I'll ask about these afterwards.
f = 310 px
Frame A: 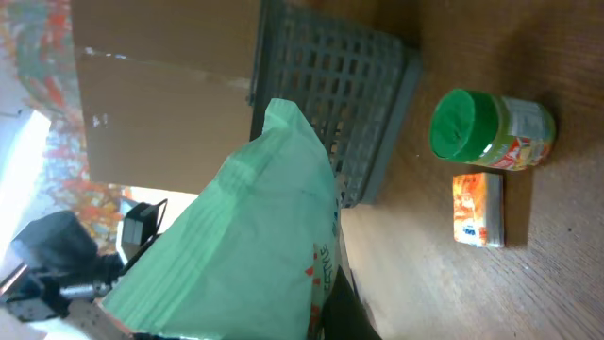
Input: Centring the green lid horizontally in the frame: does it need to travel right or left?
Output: Left
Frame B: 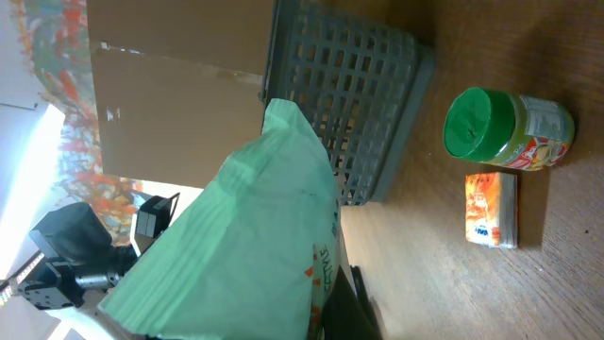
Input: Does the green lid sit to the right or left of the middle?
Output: Right
